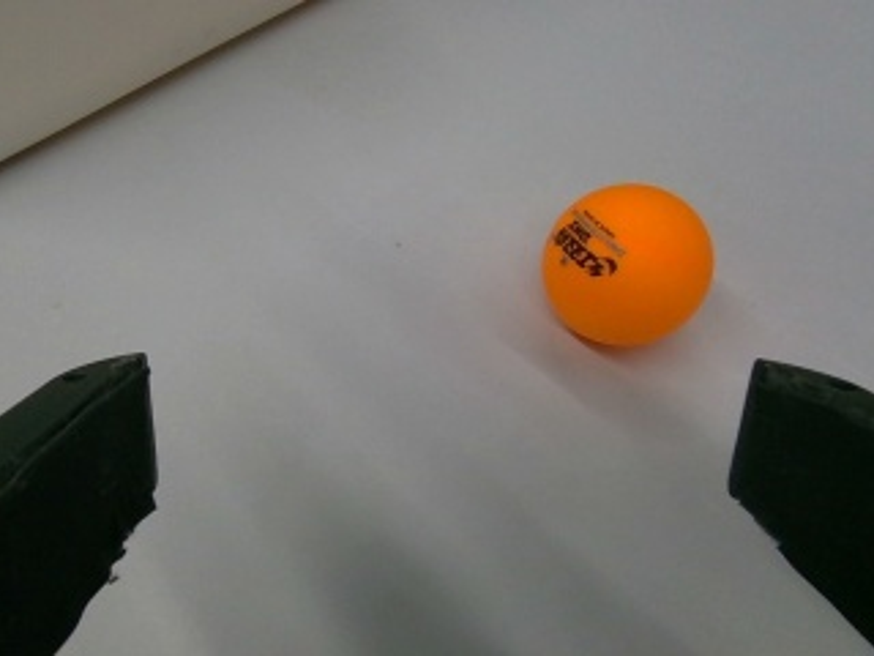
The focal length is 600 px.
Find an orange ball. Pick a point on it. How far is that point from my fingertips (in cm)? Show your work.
Where the fingertips would meet: pixel (428, 362), depth ≈ 11.2 cm
Orange ball: pixel (626, 263), depth ≈ 13.1 cm
Ahead = object depth − fingertip depth = 13.1 − 11.2 = 1.9 cm
Right of the fingertips ≈ 4.6 cm
Down from the fingertips ≈ -2.1 cm
Straight-line distance = √(ahead² + right² + down²) = √(1.9² + 4.6² + (-2.1)²) = 5.4 cm
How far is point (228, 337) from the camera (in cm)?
16.8
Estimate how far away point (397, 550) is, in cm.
13.2
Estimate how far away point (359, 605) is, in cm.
12.6
